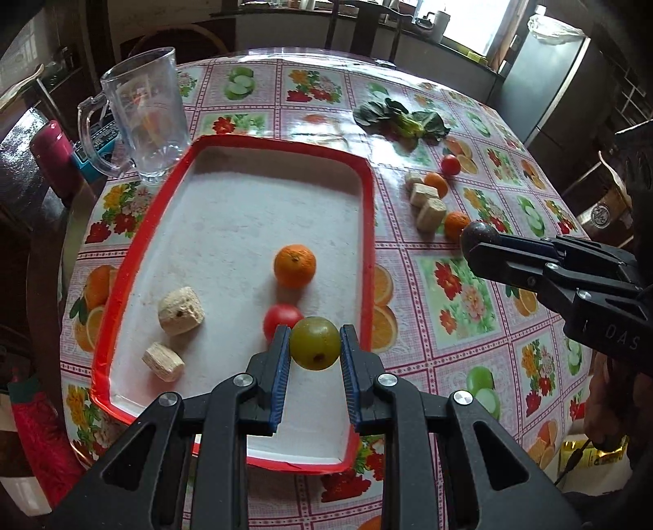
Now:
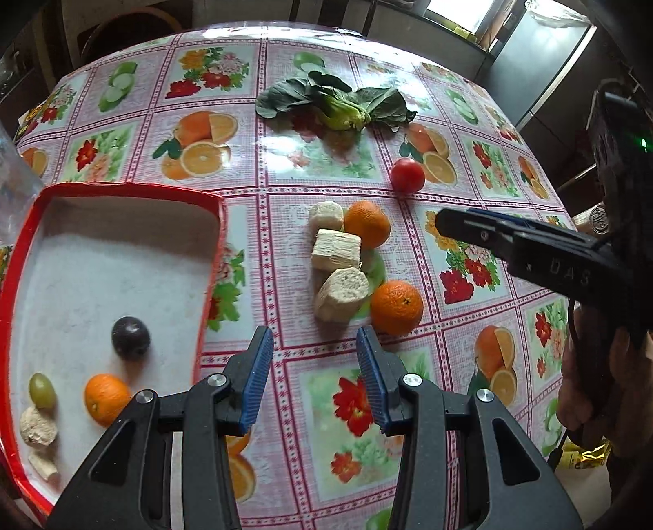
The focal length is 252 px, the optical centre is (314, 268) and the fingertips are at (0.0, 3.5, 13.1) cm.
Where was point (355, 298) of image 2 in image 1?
[442, 210]
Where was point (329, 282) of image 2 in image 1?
[427, 203]
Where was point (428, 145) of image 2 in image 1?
[459, 150]
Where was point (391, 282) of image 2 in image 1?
[453, 213]
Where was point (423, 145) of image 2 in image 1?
[456, 150]
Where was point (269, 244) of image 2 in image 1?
[385, 191]
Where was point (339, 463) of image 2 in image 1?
[444, 318]
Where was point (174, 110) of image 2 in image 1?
[296, 110]
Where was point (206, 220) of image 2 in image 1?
[349, 173]
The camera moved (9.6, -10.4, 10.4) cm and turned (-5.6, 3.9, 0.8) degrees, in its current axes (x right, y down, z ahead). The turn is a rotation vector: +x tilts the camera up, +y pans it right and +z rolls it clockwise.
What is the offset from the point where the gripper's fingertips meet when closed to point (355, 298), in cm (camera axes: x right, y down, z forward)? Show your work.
In image 1: (442, 210)
Lens distortion: too large to triangulate
Estimated depth ≈ 13.6 cm
Right of the camera = (x - centre x) · depth / focal length = (355 - 314) · 13.6 / 252 = 2.2 cm
Down from the camera = (y - centre y) · depth / focal length = (298 - 268) · 13.6 / 252 = 1.6 cm
Offset = (right, down, depth) - fingertips = (2.2, 1.6, 13.6) - (0.0, 3.5, 13.1) = (2.2, -1.9, 0.5) cm
Is that point where the fingertips would close? maybe
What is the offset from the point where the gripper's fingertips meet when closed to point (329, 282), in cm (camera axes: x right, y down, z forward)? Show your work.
In image 1: (427, 203)
Lens distortion: too large to triangulate
Estimated depth ≈ 14.1 cm
Right of the camera = (x - centre x) · depth / focal length = (329 - 314) · 14.1 / 252 = 0.8 cm
Down from the camera = (y - centre y) · depth / focal length = (282 - 268) · 14.1 / 252 = 0.8 cm
Offset = (right, down, depth) - fingertips = (0.8, 0.8, 14.1) - (0.0, 3.5, 13.1) = (0.8, -2.7, 1.0) cm
Is that point where the fingertips would close? no
